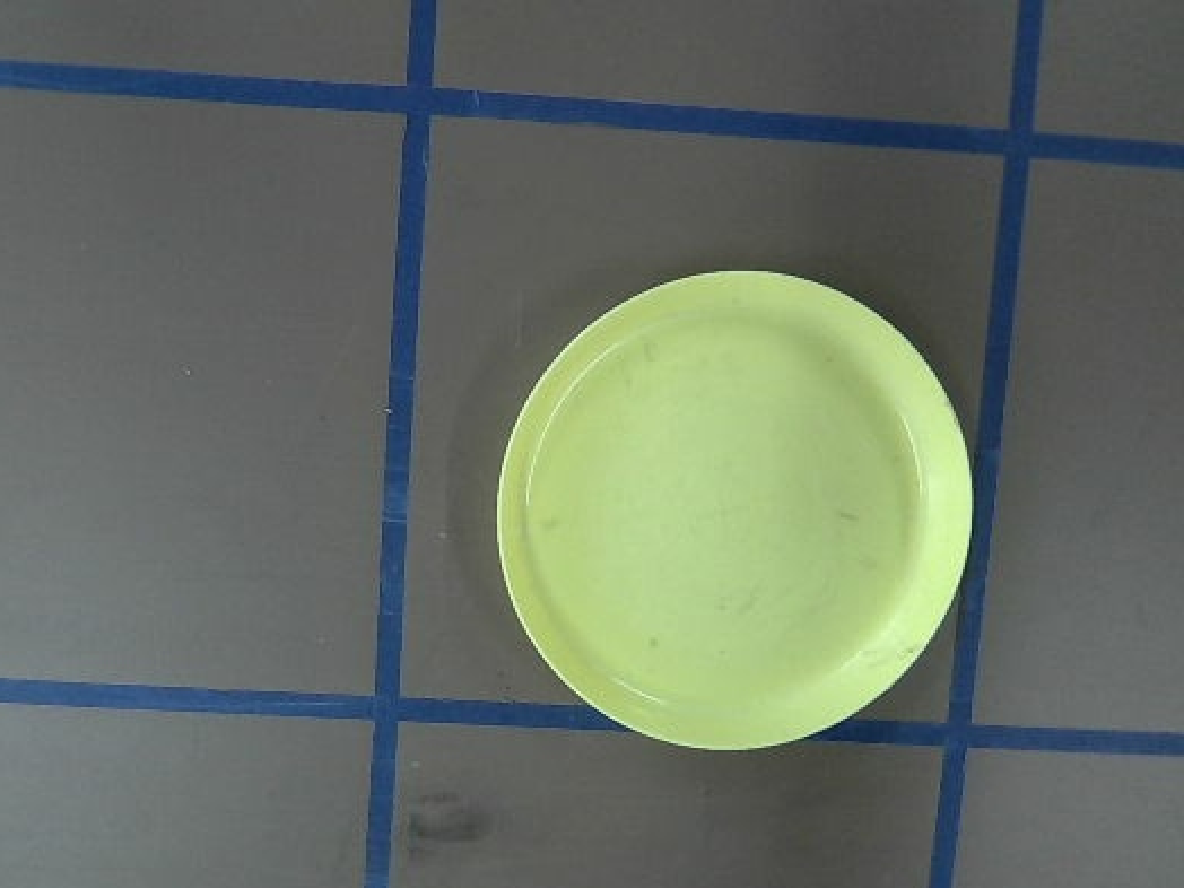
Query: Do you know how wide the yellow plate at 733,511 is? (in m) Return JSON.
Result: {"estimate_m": 0.187}
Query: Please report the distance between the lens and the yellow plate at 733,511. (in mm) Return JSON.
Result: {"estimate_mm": 419}
